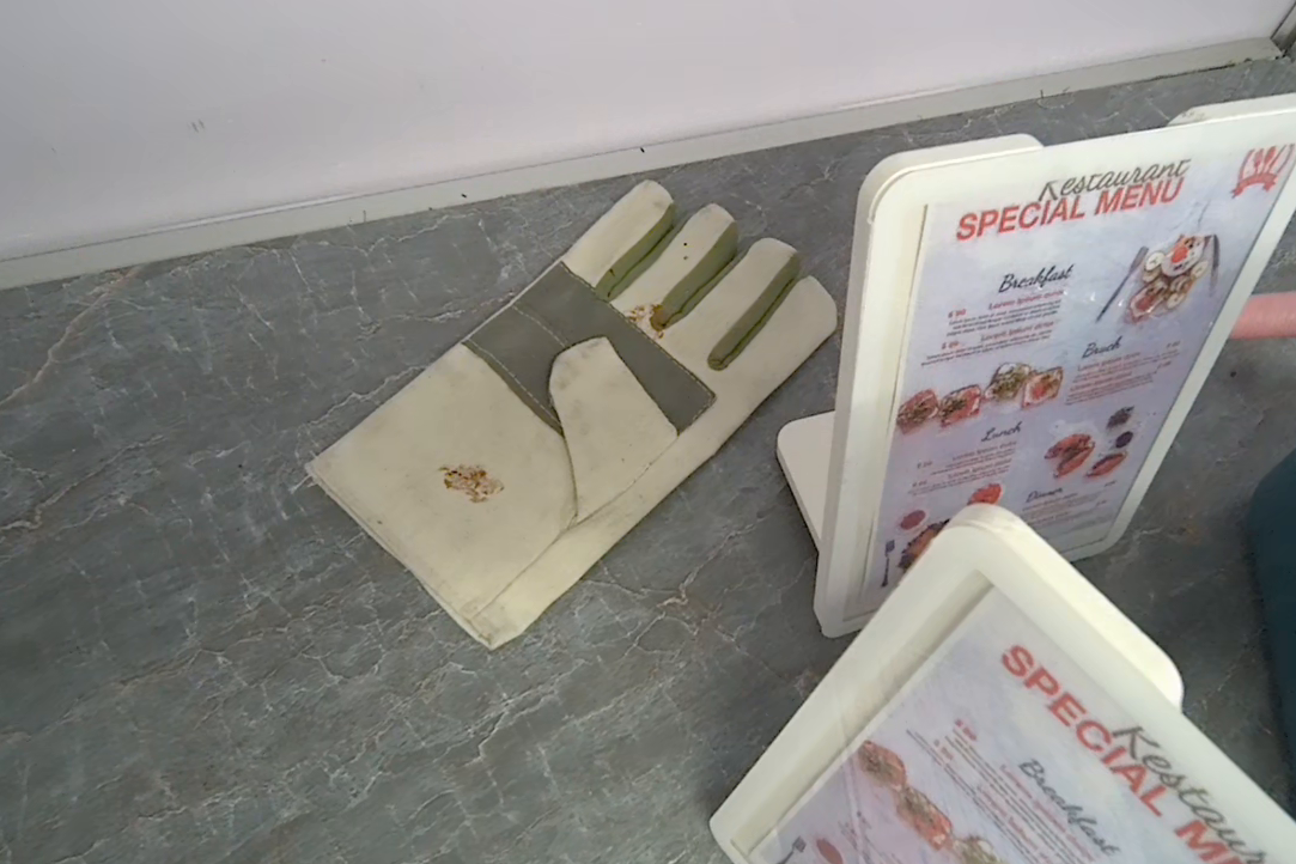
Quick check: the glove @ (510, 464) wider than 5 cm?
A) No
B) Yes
B)
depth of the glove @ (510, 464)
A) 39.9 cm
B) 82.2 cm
A)
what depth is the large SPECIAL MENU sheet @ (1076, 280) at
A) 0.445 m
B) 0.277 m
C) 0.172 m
B)
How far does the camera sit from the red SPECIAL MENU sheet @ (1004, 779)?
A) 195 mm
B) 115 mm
A)
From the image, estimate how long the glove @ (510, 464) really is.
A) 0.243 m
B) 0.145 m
A)
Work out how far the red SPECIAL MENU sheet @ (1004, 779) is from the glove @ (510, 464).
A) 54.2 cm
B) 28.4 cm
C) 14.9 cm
B)
